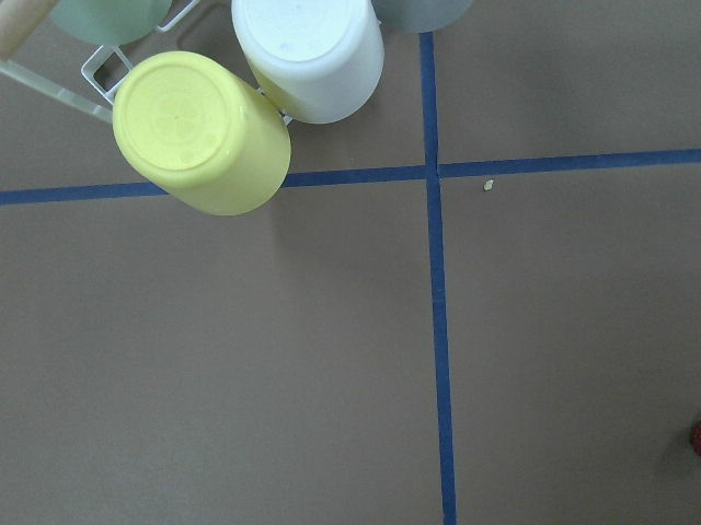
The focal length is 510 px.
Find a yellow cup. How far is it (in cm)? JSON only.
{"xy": [195, 130], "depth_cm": 21.3}
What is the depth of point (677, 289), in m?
0.36
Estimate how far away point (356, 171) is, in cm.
36.7
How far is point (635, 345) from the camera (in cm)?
36.5
